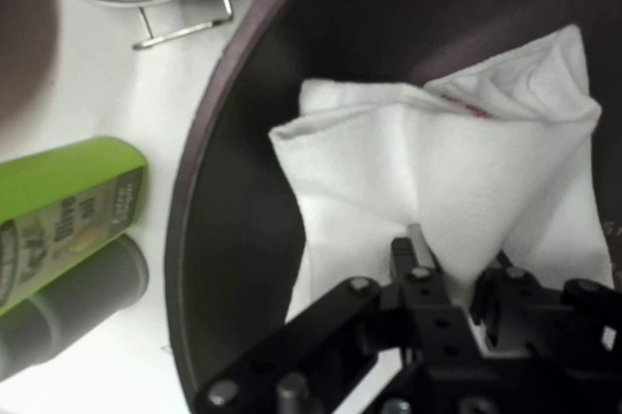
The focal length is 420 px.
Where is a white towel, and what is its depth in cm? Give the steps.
Position in the image: (455, 156)
Opposite edges: (295, 193), (590, 155)
Size in pixels = sqrt((590 - 295)^2 + (193 - 155)^2) = 297 px
Physical size ≈ 10.8 cm
Distance = focal length * physical size / size in pixels = 420 * 10.8 / 297 = 15.3 cm
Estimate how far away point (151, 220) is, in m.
0.199
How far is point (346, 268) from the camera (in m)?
0.157
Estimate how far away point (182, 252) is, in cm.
13.8
